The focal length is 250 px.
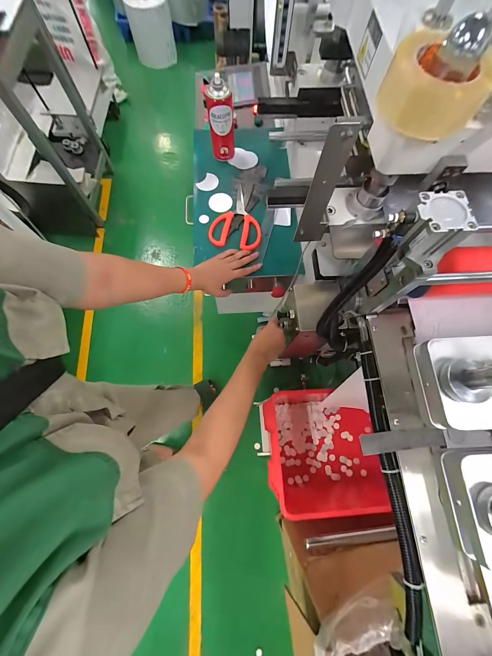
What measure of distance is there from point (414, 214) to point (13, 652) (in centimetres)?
43.0

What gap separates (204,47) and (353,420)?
2766 millimetres

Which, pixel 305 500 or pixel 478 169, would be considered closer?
pixel 478 169

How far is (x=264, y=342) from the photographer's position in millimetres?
539

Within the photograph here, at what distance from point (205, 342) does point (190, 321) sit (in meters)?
0.146

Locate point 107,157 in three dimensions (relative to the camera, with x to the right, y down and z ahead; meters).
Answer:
(-0.901, -1.113, 1.655)

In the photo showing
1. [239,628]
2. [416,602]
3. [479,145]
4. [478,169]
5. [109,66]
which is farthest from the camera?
[109,66]

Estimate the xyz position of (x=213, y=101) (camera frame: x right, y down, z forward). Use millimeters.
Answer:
(-77, -532, 595)

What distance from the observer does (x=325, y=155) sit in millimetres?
343

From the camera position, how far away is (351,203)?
0.504m

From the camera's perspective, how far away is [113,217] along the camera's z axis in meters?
1.832

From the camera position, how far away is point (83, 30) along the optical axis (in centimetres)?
149.5

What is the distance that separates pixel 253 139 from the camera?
2.452 feet

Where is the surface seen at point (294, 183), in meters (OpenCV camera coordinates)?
(0.105, -0.310, 0.546)

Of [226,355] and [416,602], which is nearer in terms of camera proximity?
[416,602]

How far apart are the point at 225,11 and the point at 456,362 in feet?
8.834

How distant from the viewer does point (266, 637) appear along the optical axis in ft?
3.360

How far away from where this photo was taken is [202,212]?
2.256ft

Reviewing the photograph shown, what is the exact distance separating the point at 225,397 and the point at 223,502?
1141 mm

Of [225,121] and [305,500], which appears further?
[305,500]

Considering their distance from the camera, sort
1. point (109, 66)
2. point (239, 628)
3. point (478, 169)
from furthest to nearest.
1. point (109, 66)
2. point (239, 628)
3. point (478, 169)

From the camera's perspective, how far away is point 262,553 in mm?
1145

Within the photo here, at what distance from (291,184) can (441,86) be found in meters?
0.294
